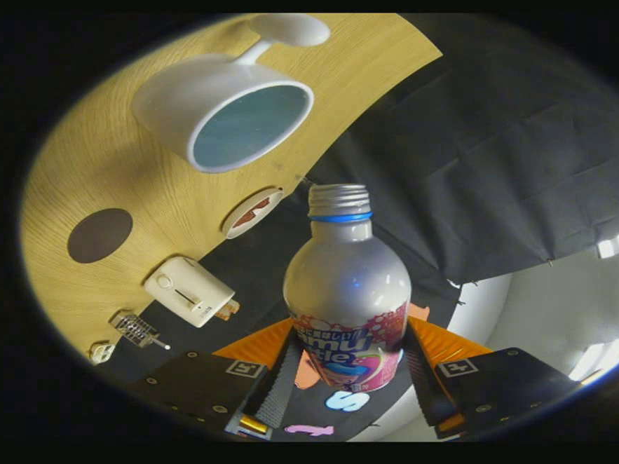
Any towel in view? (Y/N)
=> N
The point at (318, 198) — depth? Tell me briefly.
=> The camera is 4.0 in from the point at (318, 198).
